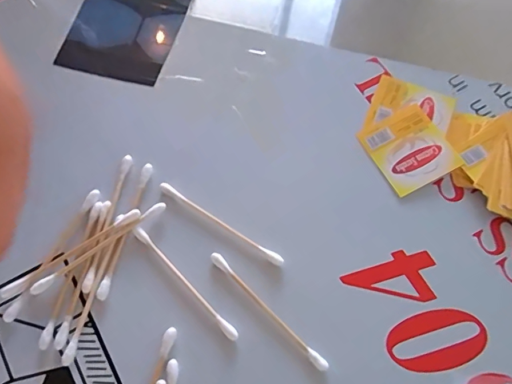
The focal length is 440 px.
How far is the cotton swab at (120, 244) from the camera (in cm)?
20.9
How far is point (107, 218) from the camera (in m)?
0.208
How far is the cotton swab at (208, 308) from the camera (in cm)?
20.2
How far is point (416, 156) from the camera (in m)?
0.227
